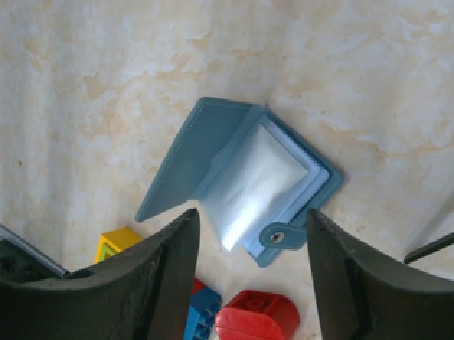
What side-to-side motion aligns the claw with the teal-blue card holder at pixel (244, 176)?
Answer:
Maybe 0.9 cm to the left.
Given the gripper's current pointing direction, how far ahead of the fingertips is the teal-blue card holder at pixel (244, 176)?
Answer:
7.1 cm from the fingertips.
